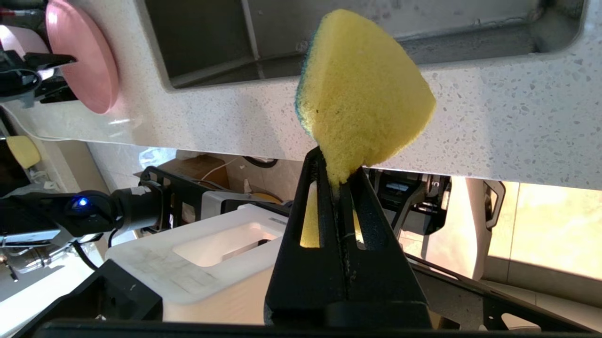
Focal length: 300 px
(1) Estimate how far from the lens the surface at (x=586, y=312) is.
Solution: I'd estimate 1.014 m.
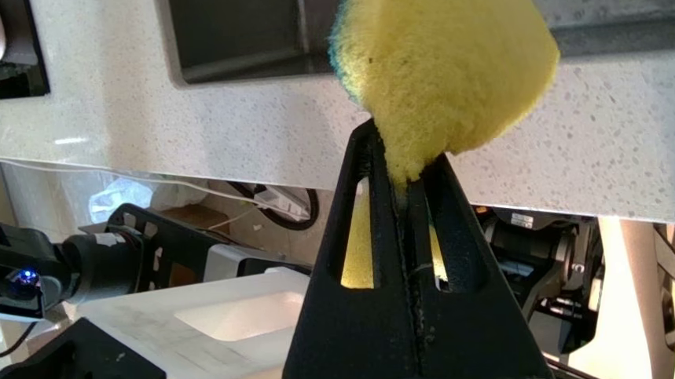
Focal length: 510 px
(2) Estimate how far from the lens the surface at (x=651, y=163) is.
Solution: I'd estimate 0.295 m.
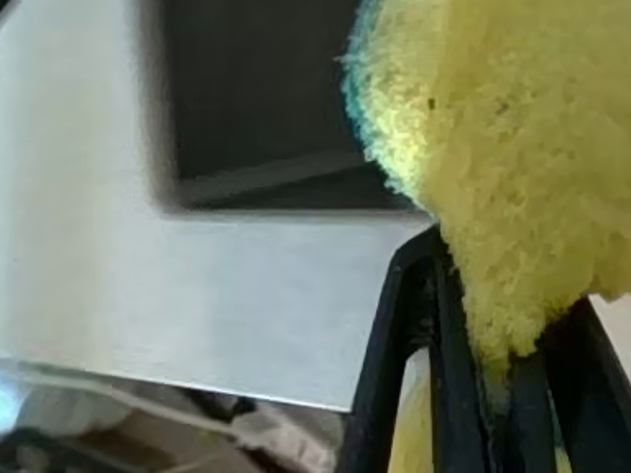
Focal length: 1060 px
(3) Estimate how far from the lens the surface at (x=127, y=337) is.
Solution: I'd estimate 0.647 m.
